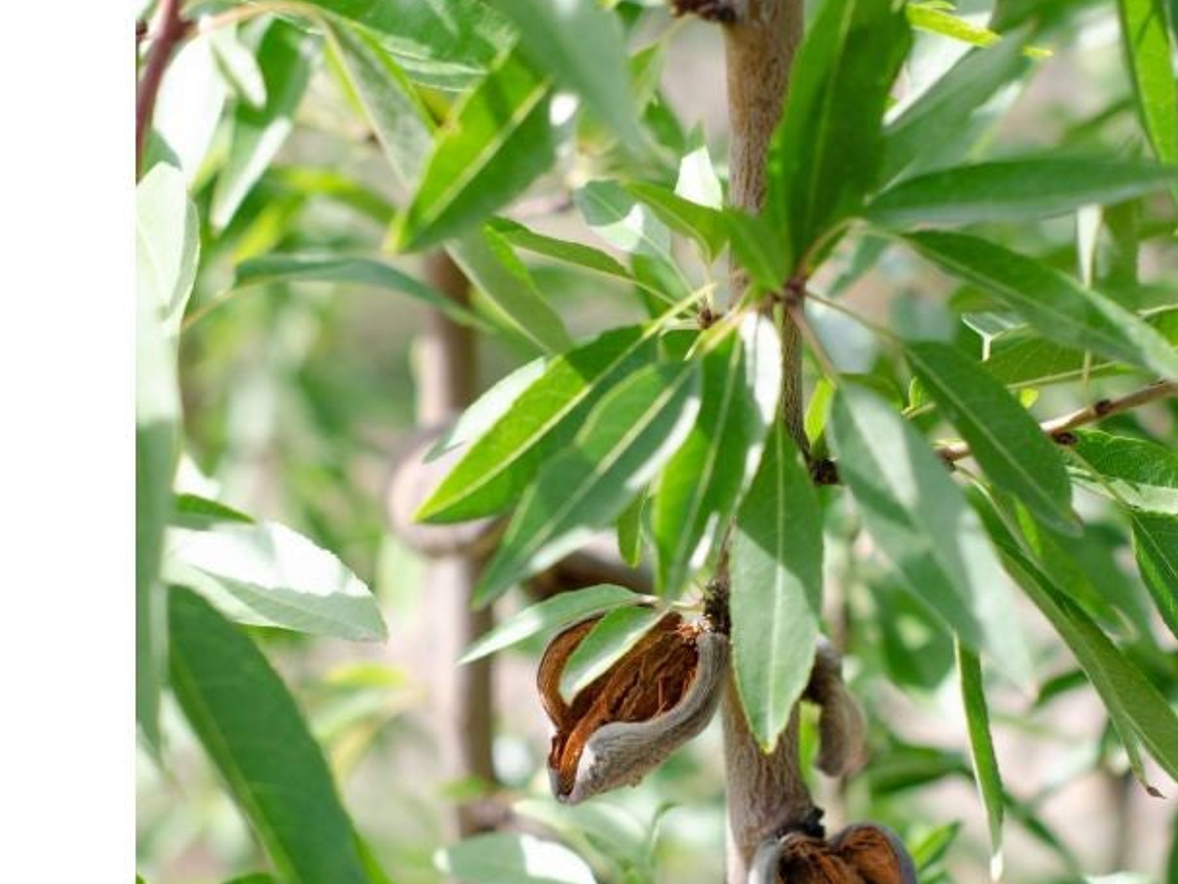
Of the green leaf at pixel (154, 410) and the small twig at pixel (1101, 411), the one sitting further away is the small twig.
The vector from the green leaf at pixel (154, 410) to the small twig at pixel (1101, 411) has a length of 167 mm.
